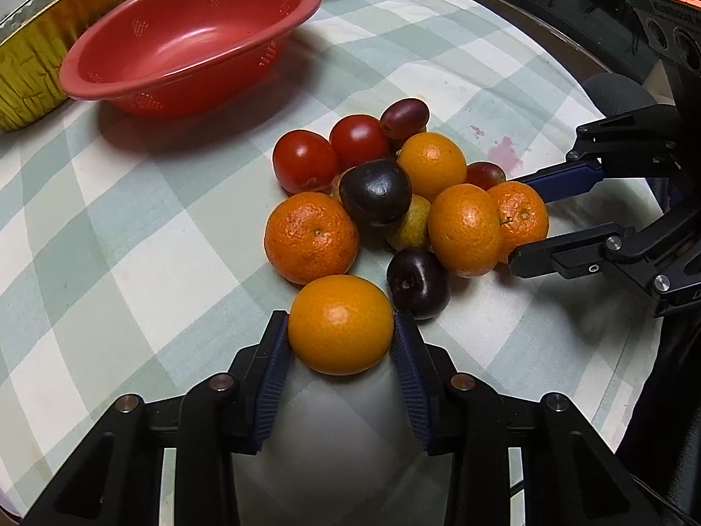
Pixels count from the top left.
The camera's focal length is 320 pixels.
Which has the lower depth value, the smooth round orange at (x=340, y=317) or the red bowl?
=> smooth round orange
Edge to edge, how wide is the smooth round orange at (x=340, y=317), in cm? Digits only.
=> 3.6
